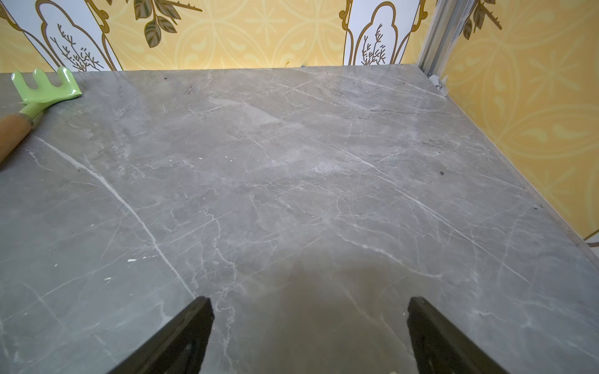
Let me know the depth of point (103,92). Give it in inches. Just the number.
13.0
Relative to the camera, is point (315,66) farther off than point (313,320)? Write 1 for yes and 0 for no.
1
Which is closest to the camera between point (309,96) and point (392,232)?
point (392,232)
